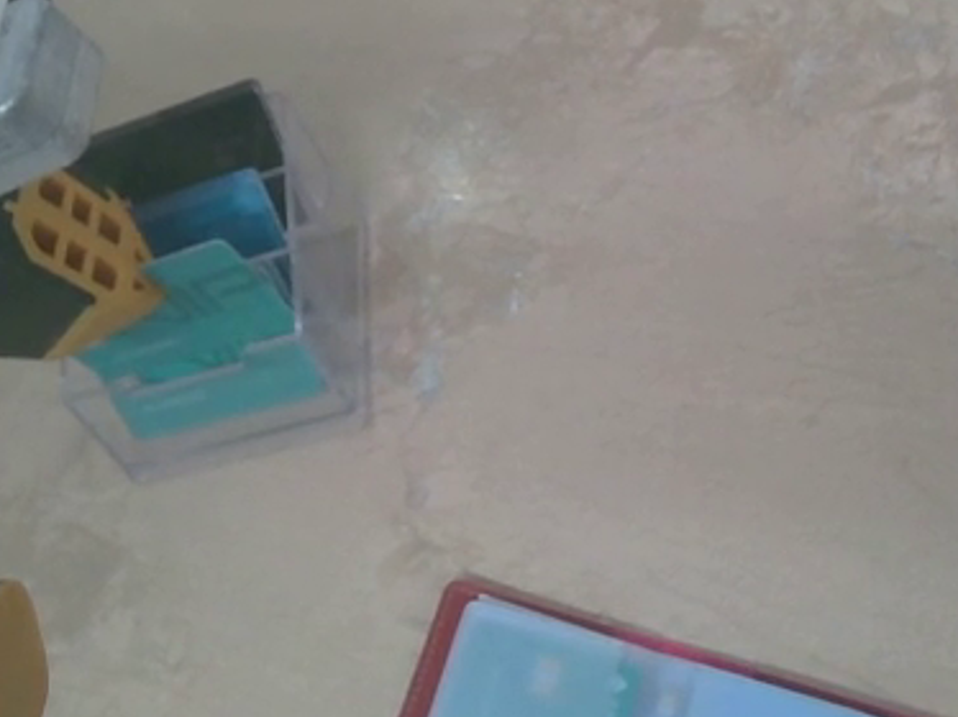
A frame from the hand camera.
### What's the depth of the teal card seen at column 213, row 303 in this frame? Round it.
14 in

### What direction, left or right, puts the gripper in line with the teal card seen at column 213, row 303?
left

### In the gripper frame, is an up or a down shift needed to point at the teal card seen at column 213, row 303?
down

